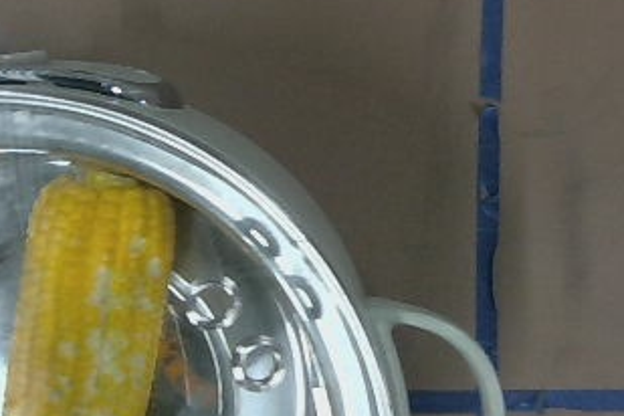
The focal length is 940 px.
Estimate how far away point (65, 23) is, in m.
0.407
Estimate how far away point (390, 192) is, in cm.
41.3
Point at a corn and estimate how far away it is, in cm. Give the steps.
Pixel: (101, 237)
Endpoints: (10, 353), (152, 374)
Apparent span = sqrt((152 - 10)^2 + (374 - 353)^2) = 144 px
Physical span ≈ 4.9 cm
Distance = focal length * physical span / apparent span = 940 * 4.9 / 144 = 32.0 cm
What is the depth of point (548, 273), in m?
0.416
